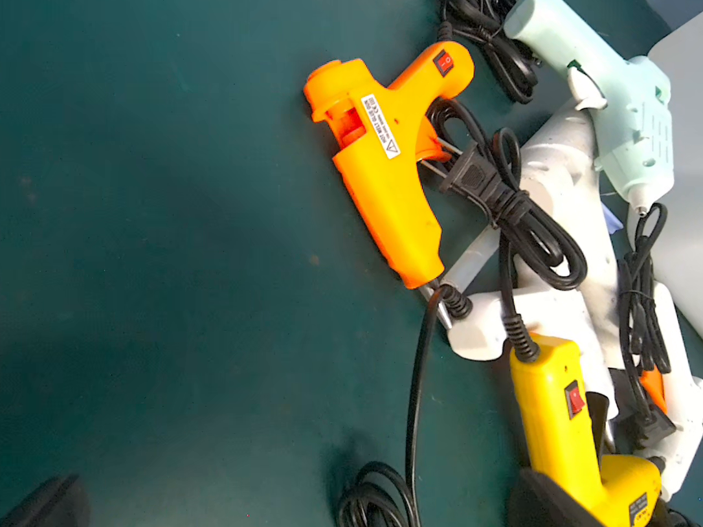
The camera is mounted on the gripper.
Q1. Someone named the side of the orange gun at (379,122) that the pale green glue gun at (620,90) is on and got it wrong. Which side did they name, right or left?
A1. left

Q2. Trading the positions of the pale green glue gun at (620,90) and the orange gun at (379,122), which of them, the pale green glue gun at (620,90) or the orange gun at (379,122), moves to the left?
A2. the pale green glue gun

